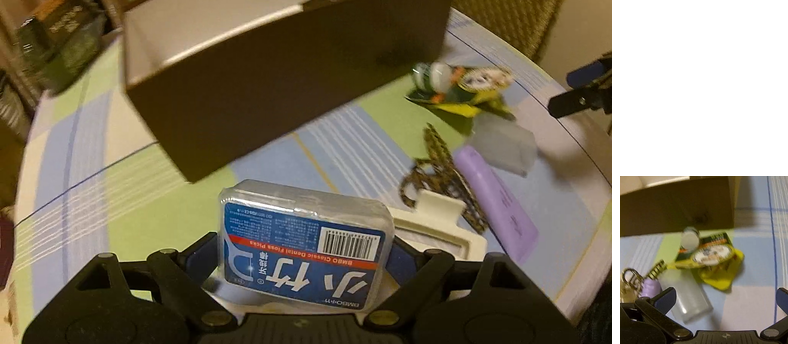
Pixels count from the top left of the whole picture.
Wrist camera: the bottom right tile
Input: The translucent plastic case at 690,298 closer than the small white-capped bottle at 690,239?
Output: Yes.
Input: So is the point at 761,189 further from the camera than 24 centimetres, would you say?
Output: Yes.
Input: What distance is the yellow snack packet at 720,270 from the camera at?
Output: 23 centimetres.
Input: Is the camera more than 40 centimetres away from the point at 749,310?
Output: No.
